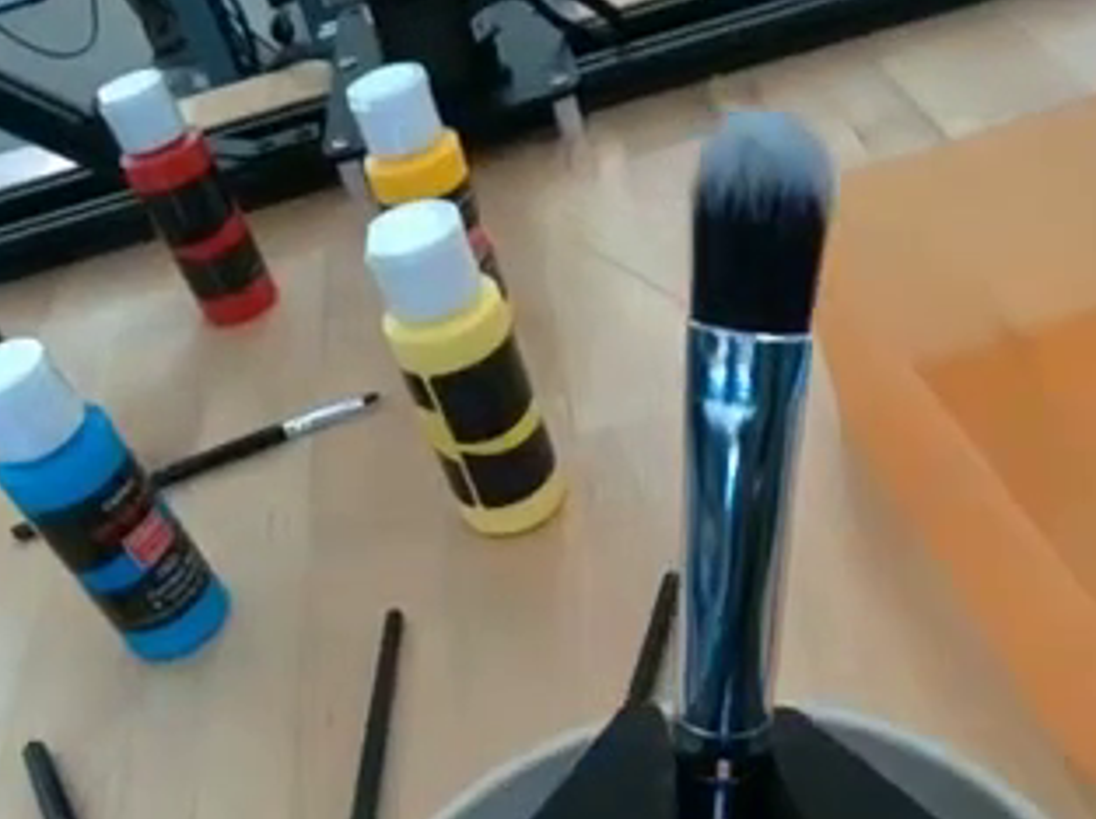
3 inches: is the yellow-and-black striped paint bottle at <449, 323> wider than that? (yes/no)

No.

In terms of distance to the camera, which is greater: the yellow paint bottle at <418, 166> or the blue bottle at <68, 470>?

yellow paint bottle

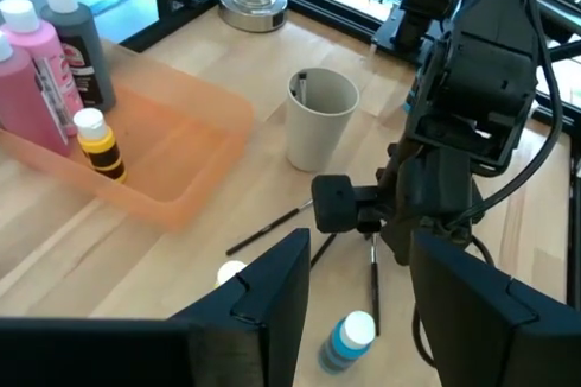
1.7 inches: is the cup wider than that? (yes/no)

Yes.

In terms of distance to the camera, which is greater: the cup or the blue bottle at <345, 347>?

cup

